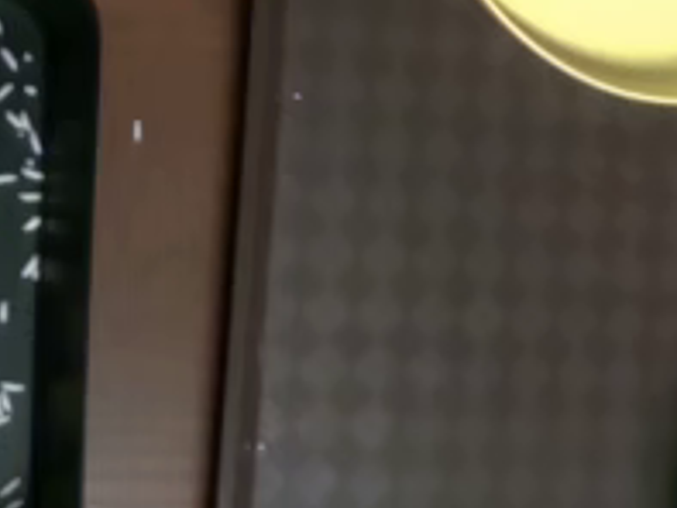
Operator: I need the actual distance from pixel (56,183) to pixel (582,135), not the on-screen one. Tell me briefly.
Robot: 17.7 centimeters or so.
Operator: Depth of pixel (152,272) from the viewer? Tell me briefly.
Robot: About 33.5 centimeters from the camera.
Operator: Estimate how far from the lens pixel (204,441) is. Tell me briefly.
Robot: 34.4 centimeters, roughly.
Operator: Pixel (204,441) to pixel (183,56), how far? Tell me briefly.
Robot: It comes to 11.7 centimeters.
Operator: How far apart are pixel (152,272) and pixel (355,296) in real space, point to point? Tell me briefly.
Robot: Just about 6.5 centimeters.
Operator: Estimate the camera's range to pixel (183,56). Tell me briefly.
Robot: The depth is 33.5 centimeters.
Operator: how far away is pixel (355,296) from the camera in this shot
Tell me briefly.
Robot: Close to 35.8 centimeters.
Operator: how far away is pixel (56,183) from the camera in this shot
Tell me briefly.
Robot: 32.1 centimeters, roughly.
